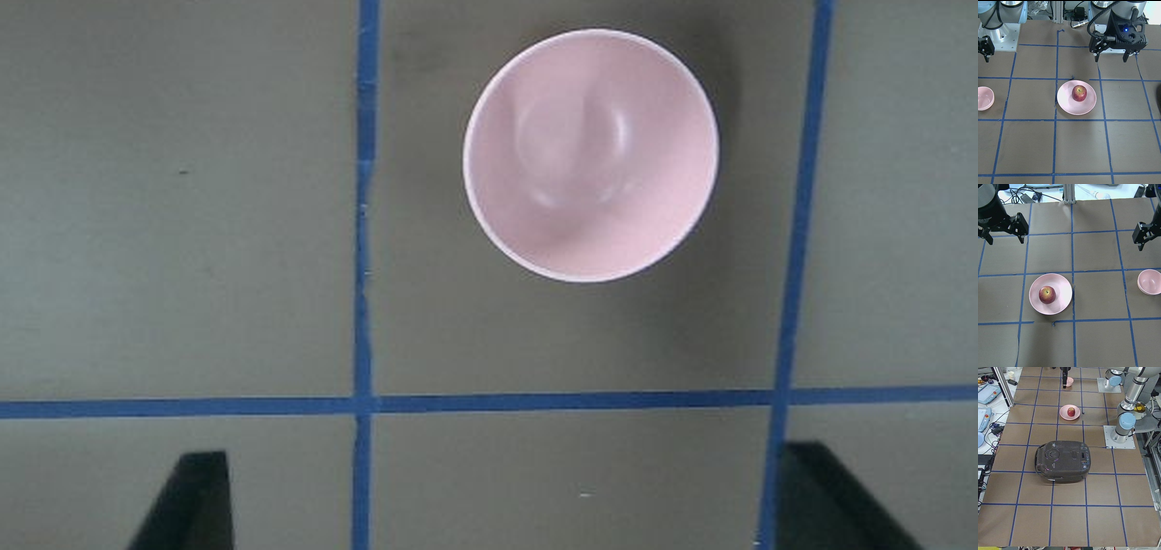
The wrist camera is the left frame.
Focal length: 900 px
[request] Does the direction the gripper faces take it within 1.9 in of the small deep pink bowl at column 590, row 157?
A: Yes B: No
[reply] B
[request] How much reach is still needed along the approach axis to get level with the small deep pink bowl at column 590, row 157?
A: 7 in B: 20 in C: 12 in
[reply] C
